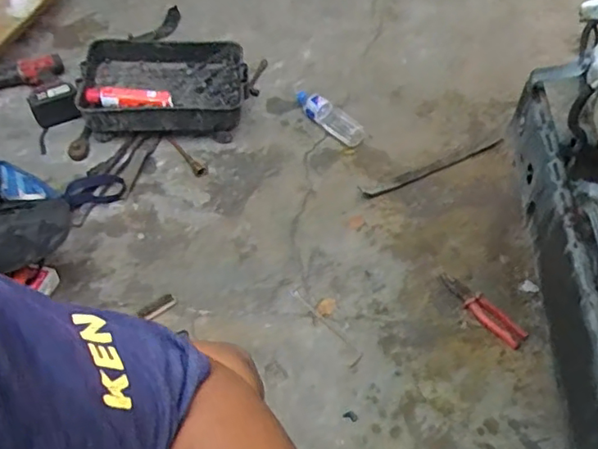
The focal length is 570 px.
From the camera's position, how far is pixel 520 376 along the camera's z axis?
104.5cm

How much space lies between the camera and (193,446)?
326mm

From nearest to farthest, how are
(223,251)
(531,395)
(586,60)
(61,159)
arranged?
(586,60) → (531,395) → (223,251) → (61,159)

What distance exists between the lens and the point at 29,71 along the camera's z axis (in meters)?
1.537

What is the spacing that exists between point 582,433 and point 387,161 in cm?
83.3

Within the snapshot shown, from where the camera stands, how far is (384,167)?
1363 mm

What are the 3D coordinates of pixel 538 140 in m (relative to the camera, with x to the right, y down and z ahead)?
(0.369, -0.129, 0.881)

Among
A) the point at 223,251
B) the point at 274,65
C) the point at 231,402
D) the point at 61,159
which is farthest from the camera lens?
the point at 274,65

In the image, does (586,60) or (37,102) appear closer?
(586,60)

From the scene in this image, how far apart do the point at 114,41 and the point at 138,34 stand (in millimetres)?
84

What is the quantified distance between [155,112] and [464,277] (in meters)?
0.813

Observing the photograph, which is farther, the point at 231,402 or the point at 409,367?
the point at 409,367

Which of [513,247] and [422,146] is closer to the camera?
[513,247]

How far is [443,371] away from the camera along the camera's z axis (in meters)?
1.048

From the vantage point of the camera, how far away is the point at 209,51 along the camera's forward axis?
1.493m

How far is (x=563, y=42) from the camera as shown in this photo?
5.596 ft

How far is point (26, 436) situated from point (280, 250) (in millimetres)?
946

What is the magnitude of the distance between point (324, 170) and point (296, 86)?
0.350m

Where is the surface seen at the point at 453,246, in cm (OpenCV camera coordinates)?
(33.6, 4.7, 124.8)

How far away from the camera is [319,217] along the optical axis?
4.156 ft

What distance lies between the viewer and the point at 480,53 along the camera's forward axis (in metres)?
1.677

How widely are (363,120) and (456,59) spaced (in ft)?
1.285

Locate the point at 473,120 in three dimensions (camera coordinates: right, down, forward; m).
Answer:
(0.453, -0.271, 1.484)
